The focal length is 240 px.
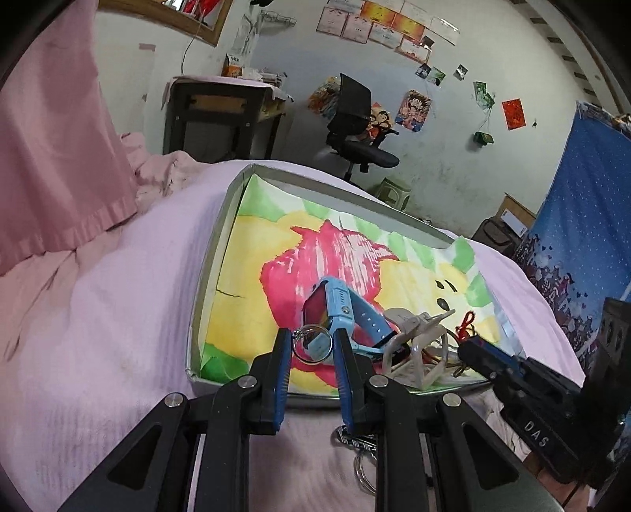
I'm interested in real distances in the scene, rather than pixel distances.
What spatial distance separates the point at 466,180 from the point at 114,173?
2.666m

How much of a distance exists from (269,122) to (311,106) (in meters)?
0.370

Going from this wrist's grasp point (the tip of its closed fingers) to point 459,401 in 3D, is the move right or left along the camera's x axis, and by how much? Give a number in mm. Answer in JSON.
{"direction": "right", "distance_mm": 48}

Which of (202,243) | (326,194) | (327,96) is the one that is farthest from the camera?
(327,96)

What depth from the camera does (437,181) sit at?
2.010 meters

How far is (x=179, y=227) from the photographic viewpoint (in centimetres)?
19.9

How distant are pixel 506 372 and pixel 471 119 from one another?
2.495 metres

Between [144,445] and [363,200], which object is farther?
[363,200]

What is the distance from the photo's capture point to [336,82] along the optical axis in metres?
1.472

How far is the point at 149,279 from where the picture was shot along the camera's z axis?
147 mm

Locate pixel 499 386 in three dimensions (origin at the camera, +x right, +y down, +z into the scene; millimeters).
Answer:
(120, 71, 108)

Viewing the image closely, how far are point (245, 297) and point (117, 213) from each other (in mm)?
382

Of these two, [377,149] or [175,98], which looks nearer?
[175,98]

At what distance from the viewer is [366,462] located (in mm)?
102

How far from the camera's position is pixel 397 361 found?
0.153 metres

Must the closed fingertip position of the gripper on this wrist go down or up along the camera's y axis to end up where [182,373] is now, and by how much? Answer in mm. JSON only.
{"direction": "down", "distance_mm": 19}

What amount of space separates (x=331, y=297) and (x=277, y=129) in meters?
1.995

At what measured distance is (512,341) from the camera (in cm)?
22.7

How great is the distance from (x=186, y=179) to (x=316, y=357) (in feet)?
1.819

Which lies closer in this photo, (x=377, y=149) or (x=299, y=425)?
(x=299, y=425)

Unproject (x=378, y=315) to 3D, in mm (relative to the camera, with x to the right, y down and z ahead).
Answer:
(47, 29, 166)

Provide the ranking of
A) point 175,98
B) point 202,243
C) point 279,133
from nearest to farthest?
point 202,243
point 175,98
point 279,133

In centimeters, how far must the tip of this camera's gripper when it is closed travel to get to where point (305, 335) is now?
1.4

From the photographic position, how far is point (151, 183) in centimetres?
47.5

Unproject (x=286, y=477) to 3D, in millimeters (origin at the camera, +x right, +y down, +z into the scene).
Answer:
(-12, 98, 86)

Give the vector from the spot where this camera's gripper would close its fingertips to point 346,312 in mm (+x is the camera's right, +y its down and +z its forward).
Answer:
(19, -13, 5)

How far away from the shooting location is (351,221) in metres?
0.304
